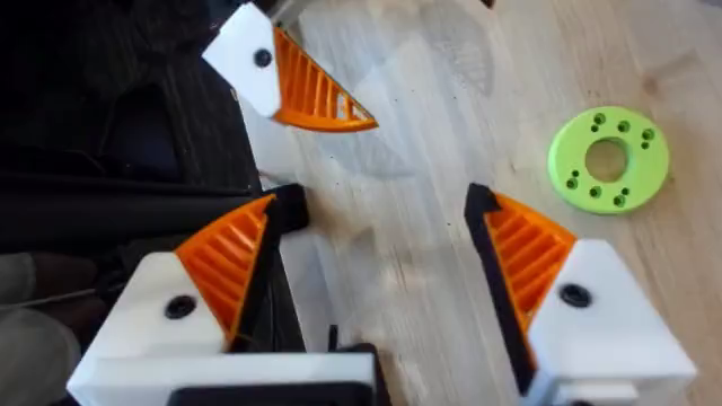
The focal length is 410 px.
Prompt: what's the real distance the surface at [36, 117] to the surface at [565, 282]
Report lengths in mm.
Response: 1959 millimetres

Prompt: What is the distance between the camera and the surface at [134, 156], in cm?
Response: 144.4 centimetres

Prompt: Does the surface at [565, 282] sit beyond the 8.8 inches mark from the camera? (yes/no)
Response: No

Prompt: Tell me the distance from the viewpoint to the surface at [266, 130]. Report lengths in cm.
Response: 43.0 centimetres

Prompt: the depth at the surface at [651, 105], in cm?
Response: 35.6 centimetres

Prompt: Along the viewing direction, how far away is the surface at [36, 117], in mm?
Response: 1552 millimetres

